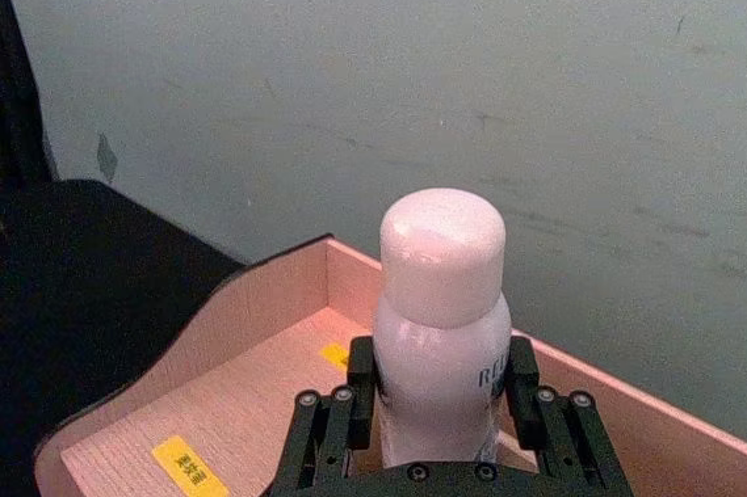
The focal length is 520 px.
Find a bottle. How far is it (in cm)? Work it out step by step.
Pixel: (441, 323)
Edges: (372, 329), (510, 322)
Apparent size = sqrt((510 - 372)**2 + (329 - 322)**2) = 138 px
Actual size ~ 3.8 cm
Distance from the camera = focal length * actual size / apparent size = 520 * 3.8 / 138 = 14.3 cm
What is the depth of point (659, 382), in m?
0.319
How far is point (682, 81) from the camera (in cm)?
26.2
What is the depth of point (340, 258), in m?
0.346
